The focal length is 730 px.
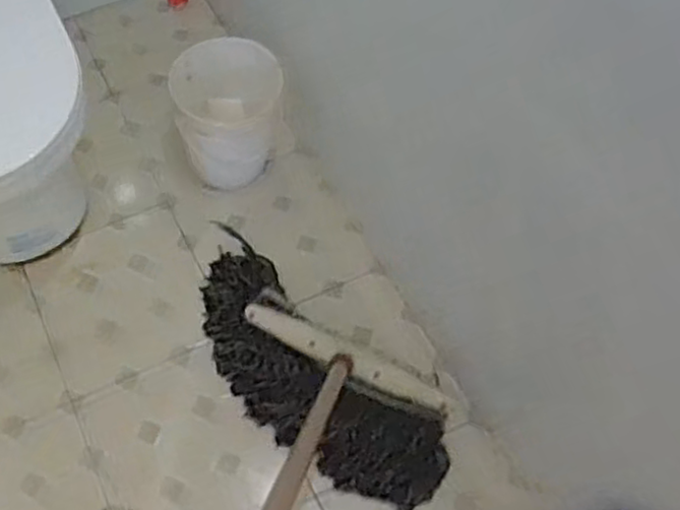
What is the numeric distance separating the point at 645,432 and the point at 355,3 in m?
0.793

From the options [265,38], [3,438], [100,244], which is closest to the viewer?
[3,438]

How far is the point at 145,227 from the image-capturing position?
51.67 inches

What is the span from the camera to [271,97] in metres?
1.324

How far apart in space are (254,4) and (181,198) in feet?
1.495

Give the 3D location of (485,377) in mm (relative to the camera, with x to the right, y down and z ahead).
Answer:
(221, 192, 1234)

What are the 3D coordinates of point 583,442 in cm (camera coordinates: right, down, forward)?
(32.8, 25.8, 111.6)

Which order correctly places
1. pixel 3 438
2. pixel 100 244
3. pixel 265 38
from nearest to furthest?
1. pixel 3 438
2. pixel 100 244
3. pixel 265 38

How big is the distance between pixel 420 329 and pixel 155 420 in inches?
18.70

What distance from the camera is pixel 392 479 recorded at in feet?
3.858

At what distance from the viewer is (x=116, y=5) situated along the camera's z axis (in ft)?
5.137

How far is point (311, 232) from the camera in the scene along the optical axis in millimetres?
1387

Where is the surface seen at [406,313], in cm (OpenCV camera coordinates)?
(10.8, 10.0, 131.6)

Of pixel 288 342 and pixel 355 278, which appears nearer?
pixel 288 342

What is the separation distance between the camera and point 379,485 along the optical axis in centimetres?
117.0

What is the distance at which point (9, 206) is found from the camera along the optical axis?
1219mm

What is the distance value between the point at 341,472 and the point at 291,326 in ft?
0.780

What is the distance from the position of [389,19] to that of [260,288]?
19.52 inches

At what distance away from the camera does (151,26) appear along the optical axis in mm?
1604

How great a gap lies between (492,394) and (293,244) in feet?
1.385

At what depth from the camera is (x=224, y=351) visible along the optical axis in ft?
4.030

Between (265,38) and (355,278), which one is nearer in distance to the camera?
(355,278)

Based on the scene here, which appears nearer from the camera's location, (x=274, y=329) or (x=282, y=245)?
(x=274, y=329)
